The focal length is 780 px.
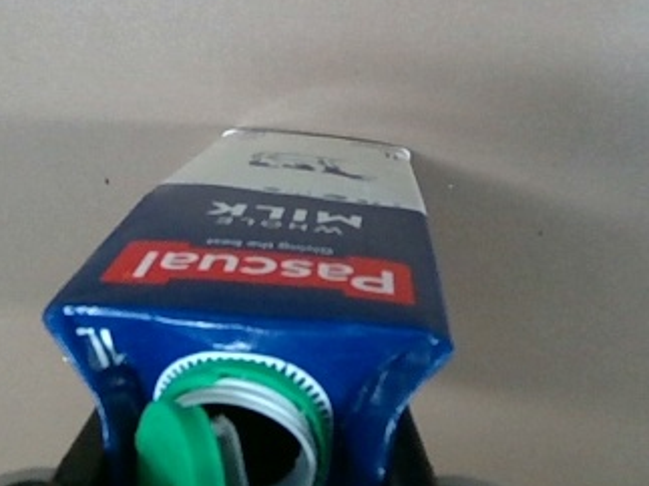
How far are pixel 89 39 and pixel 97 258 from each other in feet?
0.597

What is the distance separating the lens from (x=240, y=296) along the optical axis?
137mm

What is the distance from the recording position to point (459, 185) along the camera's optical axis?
0.317m

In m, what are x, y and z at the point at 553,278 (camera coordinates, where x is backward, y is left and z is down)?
(-0.328, -0.095, 0.014)

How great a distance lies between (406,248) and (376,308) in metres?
0.039

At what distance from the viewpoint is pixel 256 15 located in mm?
298

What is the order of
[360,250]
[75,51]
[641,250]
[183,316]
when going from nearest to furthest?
[183,316], [360,250], [75,51], [641,250]

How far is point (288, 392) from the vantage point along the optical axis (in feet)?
0.419

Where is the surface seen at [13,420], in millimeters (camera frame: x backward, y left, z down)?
(-350, 139, 79)

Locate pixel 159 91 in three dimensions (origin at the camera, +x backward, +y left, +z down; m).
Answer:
(-0.307, 0.066, -0.061)

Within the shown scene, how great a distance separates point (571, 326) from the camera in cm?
33.4

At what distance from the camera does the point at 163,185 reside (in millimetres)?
199

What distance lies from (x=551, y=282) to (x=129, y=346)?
234 millimetres

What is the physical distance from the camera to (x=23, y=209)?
0.322 meters

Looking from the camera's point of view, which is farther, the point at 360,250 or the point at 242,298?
the point at 360,250

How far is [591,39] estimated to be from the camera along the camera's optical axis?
300 mm

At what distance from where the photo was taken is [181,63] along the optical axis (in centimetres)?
30.3

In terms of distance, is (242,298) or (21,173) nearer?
(242,298)

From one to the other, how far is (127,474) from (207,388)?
2.5 centimetres

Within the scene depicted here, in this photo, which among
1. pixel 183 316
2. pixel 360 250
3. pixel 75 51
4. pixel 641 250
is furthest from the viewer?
pixel 641 250

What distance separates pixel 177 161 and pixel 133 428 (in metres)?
0.191

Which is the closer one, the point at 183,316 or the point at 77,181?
the point at 183,316

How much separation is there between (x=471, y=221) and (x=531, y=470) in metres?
0.117
